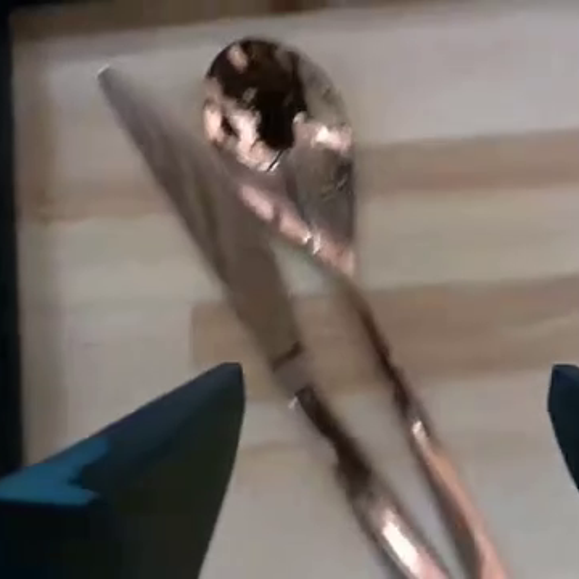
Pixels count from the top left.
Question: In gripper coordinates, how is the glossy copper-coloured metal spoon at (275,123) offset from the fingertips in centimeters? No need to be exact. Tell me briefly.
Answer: Move 3 centimeters to the left, 5 centimeters up and 6 centimeters forward.

